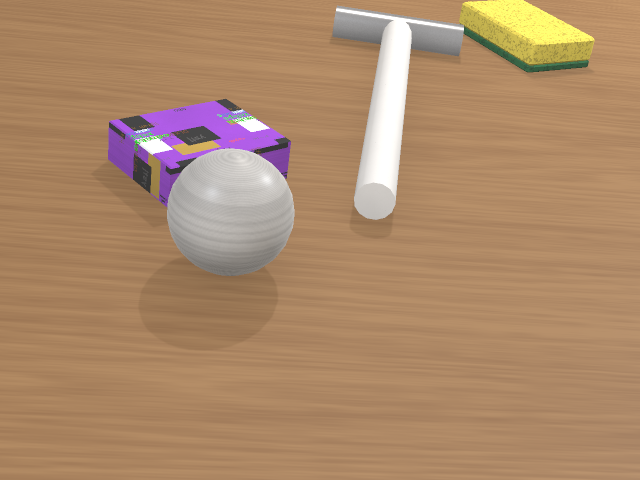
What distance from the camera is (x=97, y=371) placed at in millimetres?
479

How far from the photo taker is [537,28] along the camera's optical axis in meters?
0.914

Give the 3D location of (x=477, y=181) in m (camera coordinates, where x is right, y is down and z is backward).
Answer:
(0.105, -0.039, -0.698)

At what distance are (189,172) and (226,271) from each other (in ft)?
0.177

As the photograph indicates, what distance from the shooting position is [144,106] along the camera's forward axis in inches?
29.01

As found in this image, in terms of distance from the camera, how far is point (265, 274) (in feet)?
1.860

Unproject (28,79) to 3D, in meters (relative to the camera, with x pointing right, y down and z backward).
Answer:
(-0.209, -0.115, -0.753)

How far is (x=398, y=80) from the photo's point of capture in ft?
2.535

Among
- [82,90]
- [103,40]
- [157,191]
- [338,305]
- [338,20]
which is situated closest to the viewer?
[338,305]

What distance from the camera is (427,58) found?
2.930 ft

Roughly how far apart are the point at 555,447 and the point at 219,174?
0.207 meters

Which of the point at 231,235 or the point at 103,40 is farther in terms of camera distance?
the point at 103,40

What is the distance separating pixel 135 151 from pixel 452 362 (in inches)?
9.31

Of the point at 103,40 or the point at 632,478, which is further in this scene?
the point at 103,40

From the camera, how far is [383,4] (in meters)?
1.009

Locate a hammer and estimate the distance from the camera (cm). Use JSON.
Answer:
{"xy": [389, 94], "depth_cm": 74.4}

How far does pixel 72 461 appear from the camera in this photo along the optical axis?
0.427 meters

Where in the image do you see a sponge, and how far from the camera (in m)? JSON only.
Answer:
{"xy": [526, 35], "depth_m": 0.893}

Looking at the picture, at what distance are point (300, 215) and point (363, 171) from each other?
0.049 m
